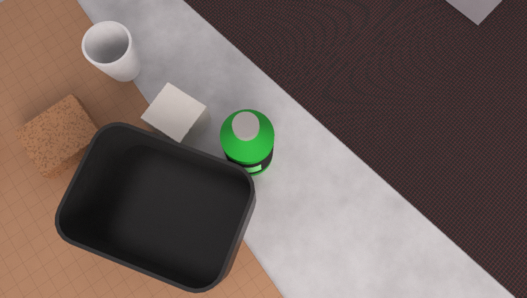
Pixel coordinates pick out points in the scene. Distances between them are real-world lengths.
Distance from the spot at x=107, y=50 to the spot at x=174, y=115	15.7 centimetres
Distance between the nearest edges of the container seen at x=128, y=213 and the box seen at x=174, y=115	0.6 centimetres
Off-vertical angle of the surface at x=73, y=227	0°
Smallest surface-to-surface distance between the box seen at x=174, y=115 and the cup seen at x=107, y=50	6.0 centimetres
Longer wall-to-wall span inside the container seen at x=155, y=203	19.6 centimetres
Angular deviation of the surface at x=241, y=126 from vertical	90°
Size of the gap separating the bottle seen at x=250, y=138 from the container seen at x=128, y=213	0.5 centimetres
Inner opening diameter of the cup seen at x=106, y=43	5.9 centimetres
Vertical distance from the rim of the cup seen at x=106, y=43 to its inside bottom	6.9 centimetres
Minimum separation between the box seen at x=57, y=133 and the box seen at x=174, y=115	6.1 centimetres
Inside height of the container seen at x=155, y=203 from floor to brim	9.3 centimetres
